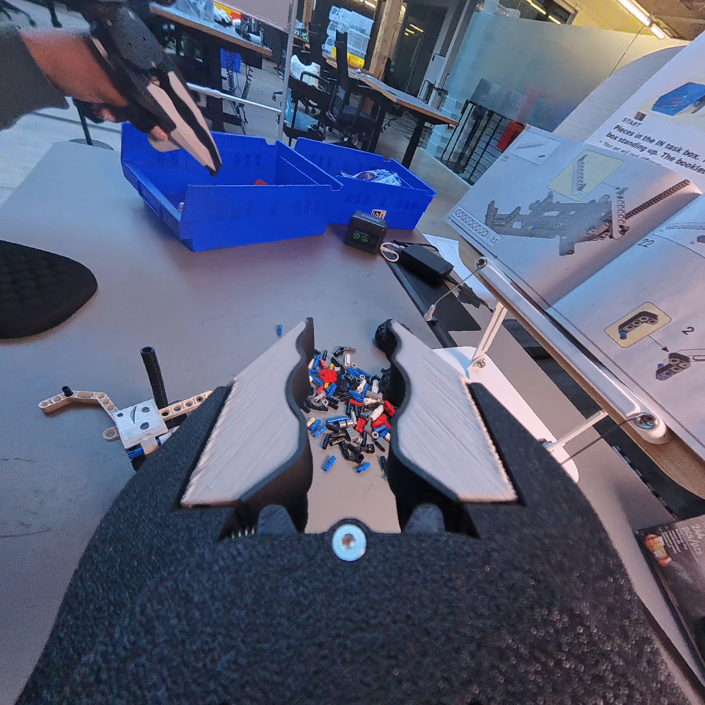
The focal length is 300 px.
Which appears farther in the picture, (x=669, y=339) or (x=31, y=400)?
(x=31, y=400)

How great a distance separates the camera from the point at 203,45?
7.118ft

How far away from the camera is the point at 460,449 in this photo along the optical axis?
0.073 m

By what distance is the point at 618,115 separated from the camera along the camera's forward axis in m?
0.265

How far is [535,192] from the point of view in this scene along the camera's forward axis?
0.299 meters

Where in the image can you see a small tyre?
(381,335)

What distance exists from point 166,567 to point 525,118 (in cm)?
552.6

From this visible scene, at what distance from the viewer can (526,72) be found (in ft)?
12.740

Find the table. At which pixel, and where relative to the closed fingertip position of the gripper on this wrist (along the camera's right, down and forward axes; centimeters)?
[209,305], offset (-18.5, -4.7, 23.2)

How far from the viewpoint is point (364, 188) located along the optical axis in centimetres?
61.7

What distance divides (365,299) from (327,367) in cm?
17.4

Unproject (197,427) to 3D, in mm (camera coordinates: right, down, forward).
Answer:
(-41, 20, 79)

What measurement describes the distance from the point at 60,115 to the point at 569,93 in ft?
16.423

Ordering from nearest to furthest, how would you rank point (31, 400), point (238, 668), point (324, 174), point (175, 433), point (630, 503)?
point (238, 668) → point (175, 433) → point (31, 400) → point (630, 503) → point (324, 174)

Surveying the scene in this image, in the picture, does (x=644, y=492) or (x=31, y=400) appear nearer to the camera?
(x=31, y=400)

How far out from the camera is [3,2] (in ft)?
10.640

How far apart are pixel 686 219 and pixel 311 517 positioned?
0.362 metres

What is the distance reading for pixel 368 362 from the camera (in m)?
0.398

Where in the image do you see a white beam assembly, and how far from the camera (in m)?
(133, 418), 0.196 m

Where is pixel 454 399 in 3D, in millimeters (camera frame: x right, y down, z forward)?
(30, 14, 88)
